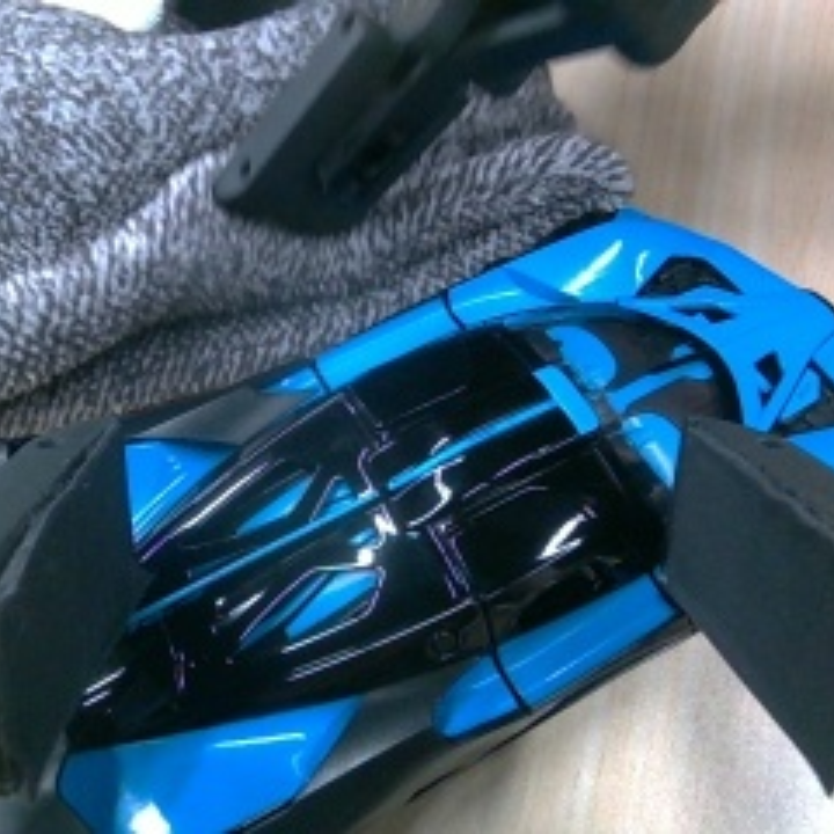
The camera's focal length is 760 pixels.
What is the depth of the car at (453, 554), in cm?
10.0
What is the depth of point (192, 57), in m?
0.13
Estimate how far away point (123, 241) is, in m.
0.12
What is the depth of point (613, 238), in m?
0.12
